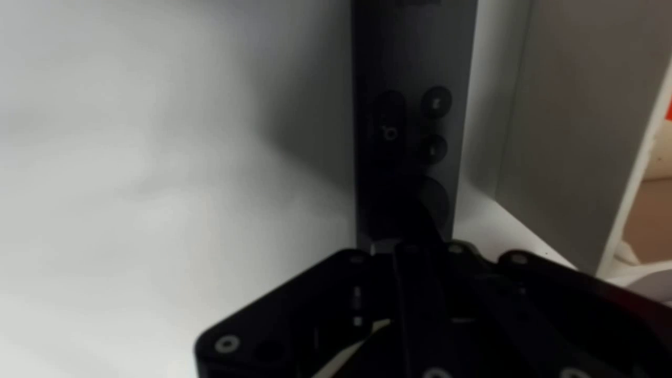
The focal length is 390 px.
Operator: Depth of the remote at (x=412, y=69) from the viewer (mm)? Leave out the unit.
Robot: 141
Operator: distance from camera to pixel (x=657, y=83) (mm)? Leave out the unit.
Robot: 108
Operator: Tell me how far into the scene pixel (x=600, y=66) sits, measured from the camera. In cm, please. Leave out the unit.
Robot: 12.4
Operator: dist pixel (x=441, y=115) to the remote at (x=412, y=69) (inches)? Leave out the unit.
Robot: 0.9
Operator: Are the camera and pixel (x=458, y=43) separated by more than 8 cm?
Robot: Yes
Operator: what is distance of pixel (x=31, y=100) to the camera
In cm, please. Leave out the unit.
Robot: 12.7
